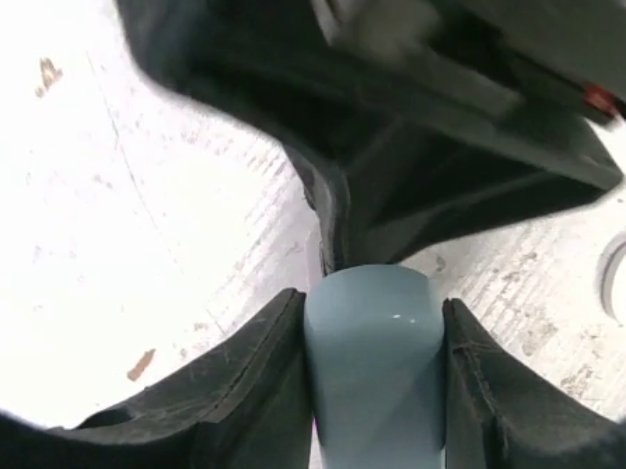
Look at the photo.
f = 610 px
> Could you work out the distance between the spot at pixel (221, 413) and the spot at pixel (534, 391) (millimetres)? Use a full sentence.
The real-world distance between the spot at pixel (221, 413) and the spot at pixel (534, 391) is approximately 43 mm.
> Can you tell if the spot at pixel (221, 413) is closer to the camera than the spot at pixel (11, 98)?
yes
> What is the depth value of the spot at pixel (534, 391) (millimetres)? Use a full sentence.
The distance between the camera and the spot at pixel (534, 391) comes out to 83 mm.
